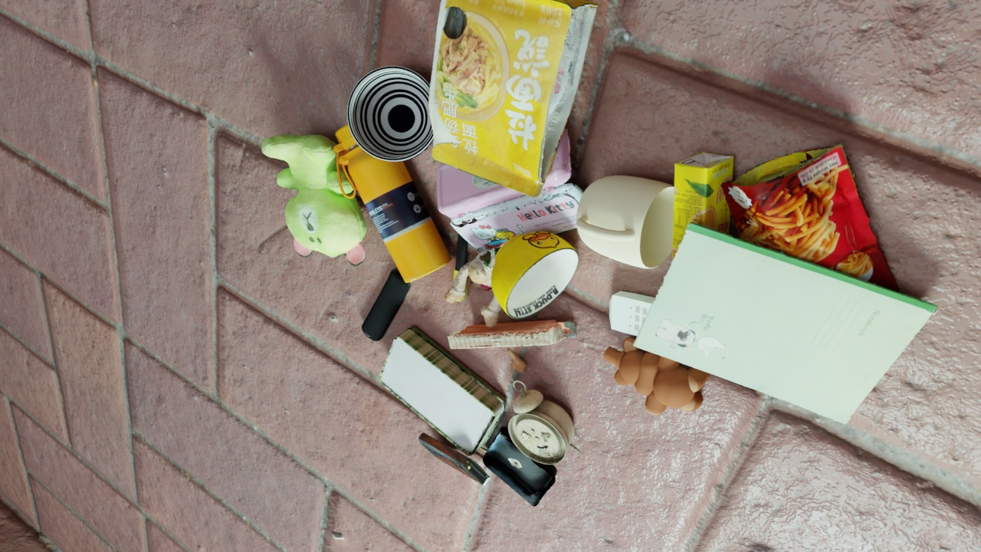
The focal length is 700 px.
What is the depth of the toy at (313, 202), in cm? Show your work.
Opposite edges: (309, 134), (352, 264)
Actual size parallel to the image plane ≈ 20.6 cm
Size in pixels = √((352 − 309)² + (264 − 134)²) = 137 px
Depth = focal length × actual size ÷ size in pixels = 700 × 20.6 ÷ 137 = 105.3 cm
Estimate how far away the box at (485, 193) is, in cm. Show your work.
Opposite edges: (435, 195), (570, 157)
Actual size parallel to the image plane ≈ 17.6 cm
Size in pixels = √((570 − 435)² + (195 − 157)²) = 140 px
Depth = focal length × actual size ÷ size in pixels = 700 × 17.6 ÷ 140 = 88.0 cm
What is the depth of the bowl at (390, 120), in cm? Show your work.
Opposite edges: (390, 66), (390, 161)
Actual size parallel to the image plane ≈ 12.6 cm
Size in pixels = 161 − 66 = 95 px
Depth = focal length × actual size ÷ size in pixels = 700 × 12.6 ÷ 95 = 92.8 cm
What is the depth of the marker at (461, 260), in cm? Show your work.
Opposite edges: (465, 240), (461, 292)
Actual size parallel to the image plane ≈ 7.5 cm
Size in pixels = √((465 − 461)² + (292 − 240)²) = 52 px
Depth = focal length × actual size ÷ size in pixels = 700 × 7.5 ÷ 52 = 101.0 cm
